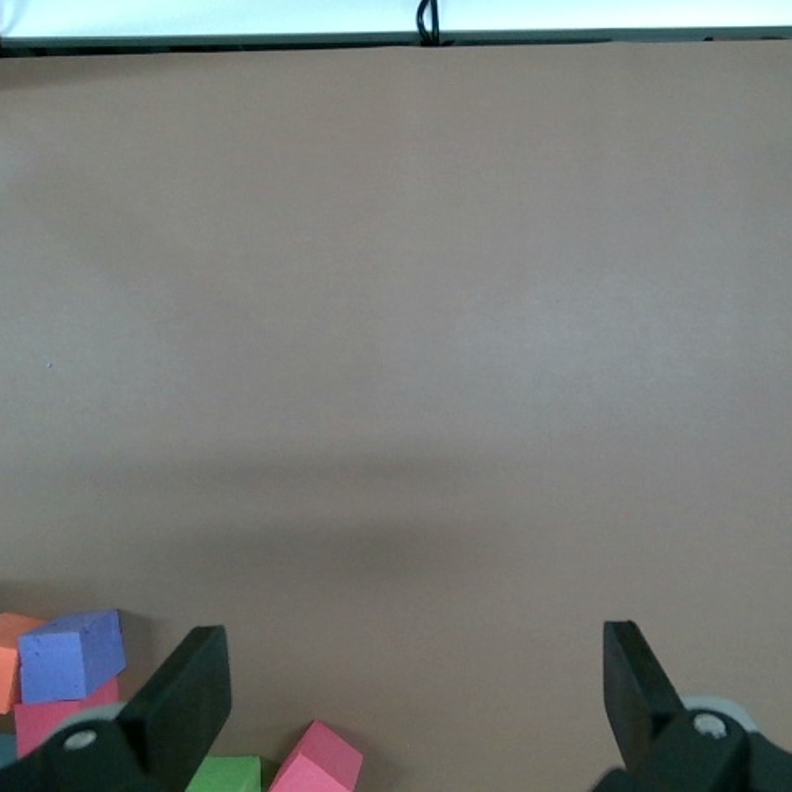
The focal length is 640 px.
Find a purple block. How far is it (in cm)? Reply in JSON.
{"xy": [76, 652], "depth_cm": 55.6}
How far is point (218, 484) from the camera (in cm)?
62.1
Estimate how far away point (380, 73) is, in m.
0.610
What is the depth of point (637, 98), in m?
0.600
